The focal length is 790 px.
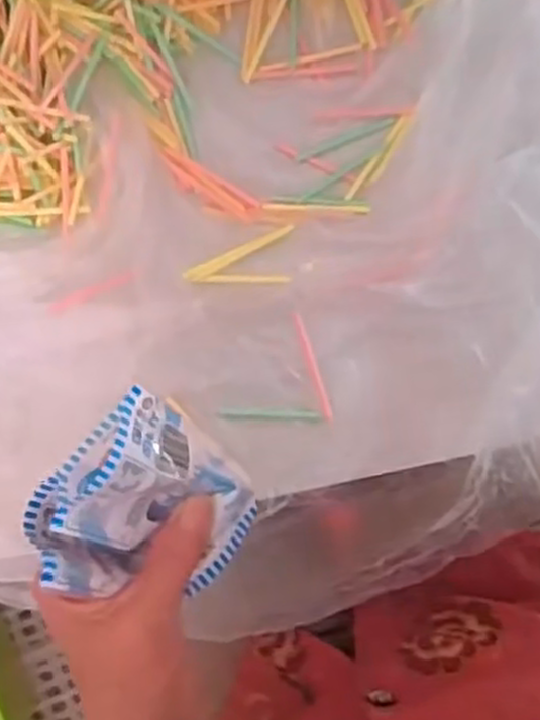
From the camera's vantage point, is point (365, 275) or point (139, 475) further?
point (365, 275)

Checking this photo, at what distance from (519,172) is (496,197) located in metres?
0.019

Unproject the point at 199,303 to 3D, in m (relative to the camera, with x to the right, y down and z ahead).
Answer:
(-0.040, -0.033, 0.438)

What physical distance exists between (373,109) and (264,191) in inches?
3.16

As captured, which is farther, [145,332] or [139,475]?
[145,332]

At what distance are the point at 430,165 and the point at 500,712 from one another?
284 mm

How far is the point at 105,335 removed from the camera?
1.511ft

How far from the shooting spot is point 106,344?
1.514 ft

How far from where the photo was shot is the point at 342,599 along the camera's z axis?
442mm

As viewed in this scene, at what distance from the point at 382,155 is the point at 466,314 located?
0.105 metres

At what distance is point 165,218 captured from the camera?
0.457 metres

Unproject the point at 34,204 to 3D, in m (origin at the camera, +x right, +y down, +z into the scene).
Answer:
(-0.138, -0.093, 0.453)

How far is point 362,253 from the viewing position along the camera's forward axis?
0.458 metres

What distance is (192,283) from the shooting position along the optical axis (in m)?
0.448

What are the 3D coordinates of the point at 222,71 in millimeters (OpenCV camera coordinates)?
(-29, -176, 464)

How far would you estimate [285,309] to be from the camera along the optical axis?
44.7 centimetres

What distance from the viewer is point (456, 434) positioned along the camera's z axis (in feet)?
1.521

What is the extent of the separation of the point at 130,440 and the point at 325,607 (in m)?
0.189

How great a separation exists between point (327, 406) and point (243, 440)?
5.3 centimetres

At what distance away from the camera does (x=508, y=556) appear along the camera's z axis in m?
0.525
